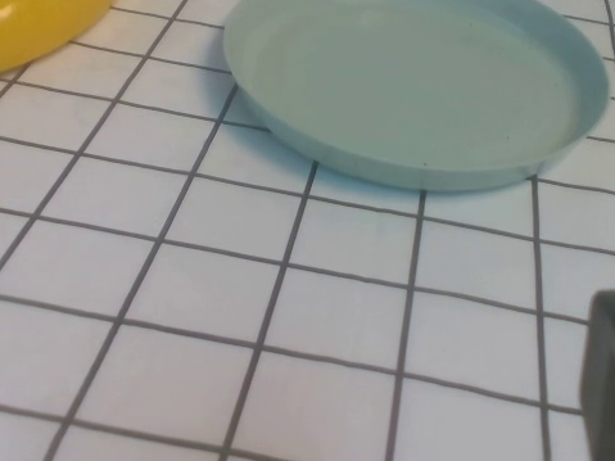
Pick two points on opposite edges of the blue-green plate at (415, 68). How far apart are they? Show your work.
Real size ≈ 18.7 cm
Edges: (223, 38), (603, 114)
Apparent size = √((603 − 223)² + (114 − 38)²) = 388 px
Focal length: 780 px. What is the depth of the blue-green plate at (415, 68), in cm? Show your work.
Distance from the camera = focal length × real size / apparent size = 780 × 18.7 / 388 = 37.6 cm
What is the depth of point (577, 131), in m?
0.376
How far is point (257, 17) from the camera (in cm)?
41.3
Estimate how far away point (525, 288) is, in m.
0.309
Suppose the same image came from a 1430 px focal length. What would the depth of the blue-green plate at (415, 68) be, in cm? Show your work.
Distance from the camera = focal length × real size / apparent size = 1430 × 18.7 / 388 = 68.9 cm
